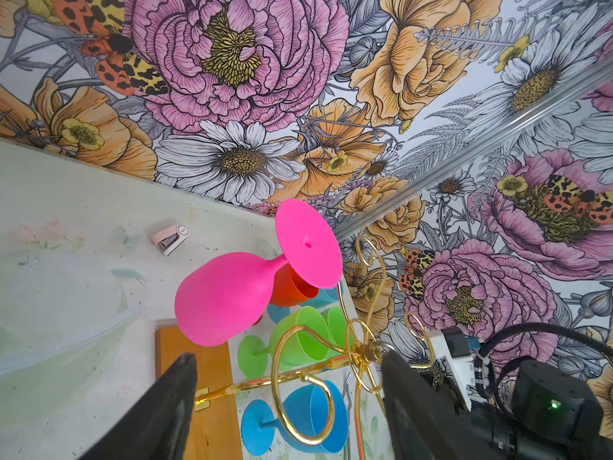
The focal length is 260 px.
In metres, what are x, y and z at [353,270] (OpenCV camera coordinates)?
(0.176, 0.144, 1.026)

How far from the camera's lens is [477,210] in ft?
2.623

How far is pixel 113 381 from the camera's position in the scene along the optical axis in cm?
34.1

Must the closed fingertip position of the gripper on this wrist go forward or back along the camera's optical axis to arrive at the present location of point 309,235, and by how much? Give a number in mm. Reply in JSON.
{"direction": "forward", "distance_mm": 124}

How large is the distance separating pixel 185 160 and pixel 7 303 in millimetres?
338

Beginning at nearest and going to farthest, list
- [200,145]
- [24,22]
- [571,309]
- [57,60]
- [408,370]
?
[408,370] < [24,22] < [57,60] < [200,145] < [571,309]

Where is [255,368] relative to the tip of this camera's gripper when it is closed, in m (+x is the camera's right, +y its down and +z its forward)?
(-0.096, 0.208, 0.419)

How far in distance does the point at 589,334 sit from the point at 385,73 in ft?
2.337

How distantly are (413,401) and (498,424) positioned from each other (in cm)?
39.7

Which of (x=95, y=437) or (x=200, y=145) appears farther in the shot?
(x=200, y=145)

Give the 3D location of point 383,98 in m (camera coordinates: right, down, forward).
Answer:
(0.162, -0.263, 0.556)

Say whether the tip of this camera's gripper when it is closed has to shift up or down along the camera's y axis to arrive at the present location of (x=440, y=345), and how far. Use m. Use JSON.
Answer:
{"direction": "down", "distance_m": 0.103}

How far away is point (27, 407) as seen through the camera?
0.275m

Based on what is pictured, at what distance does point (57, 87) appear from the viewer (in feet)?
1.127

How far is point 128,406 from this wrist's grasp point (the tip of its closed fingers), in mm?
383

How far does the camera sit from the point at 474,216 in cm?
80.3

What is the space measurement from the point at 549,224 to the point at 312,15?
74.4 cm

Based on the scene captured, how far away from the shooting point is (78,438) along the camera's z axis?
0.295 metres

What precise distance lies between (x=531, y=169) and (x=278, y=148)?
27.15 inches

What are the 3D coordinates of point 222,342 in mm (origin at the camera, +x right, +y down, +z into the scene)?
(-93, 114, 280)

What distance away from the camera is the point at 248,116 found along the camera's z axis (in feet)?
1.596

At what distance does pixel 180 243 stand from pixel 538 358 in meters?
0.873

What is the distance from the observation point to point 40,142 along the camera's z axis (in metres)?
0.400

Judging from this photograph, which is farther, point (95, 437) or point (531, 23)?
point (531, 23)

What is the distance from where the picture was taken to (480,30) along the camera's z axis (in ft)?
1.619

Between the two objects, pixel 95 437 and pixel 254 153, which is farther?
pixel 254 153

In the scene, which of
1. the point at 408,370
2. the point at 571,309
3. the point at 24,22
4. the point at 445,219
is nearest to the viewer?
the point at 408,370
